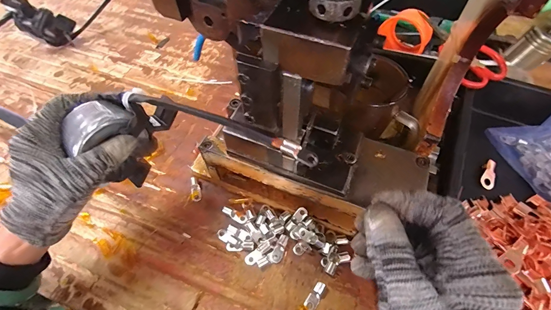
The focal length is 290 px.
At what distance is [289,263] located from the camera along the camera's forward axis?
1.081 feet

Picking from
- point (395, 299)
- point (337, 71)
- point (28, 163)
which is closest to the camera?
point (395, 299)

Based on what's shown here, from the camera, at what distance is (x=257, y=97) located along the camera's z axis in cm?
20.8

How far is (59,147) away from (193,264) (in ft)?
0.603

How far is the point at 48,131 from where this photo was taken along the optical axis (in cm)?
23.0

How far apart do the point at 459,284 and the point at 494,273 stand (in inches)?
0.64

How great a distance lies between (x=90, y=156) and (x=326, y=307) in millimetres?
268

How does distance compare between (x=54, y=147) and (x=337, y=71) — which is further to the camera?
(x=54, y=147)

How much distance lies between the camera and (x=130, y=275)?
1.056 feet

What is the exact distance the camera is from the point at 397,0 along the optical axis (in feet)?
1.819

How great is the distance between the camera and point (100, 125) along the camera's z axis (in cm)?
23.2

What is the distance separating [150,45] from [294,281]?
0.502m

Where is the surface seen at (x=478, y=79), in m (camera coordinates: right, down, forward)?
(0.278, -0.104, 0.394)

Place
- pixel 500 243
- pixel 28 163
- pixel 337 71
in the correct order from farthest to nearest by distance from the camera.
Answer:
pixel 500 243
pixel 28 163
pixel 337 71

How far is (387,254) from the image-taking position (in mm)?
155

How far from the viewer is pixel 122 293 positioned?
0.311m

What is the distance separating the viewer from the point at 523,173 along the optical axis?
38.0 centimetres

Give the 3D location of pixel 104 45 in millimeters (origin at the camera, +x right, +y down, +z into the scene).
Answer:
(-338, -216, 566)

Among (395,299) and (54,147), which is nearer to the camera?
(395,299)

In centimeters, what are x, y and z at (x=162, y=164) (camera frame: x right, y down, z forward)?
(-16.1, 1.4, 40.6)

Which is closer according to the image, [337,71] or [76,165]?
[337,71]

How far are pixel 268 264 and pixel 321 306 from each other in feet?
0.233

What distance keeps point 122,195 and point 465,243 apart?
1.256 feet
